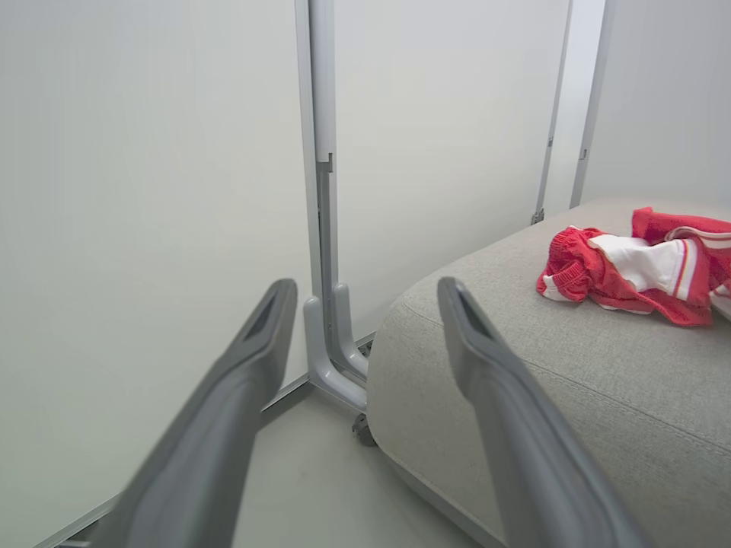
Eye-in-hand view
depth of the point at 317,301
0.730 m
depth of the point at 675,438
0.287 m
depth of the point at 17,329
0.403 m
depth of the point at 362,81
0.669 m
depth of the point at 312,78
0.599 m
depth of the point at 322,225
0.701 m
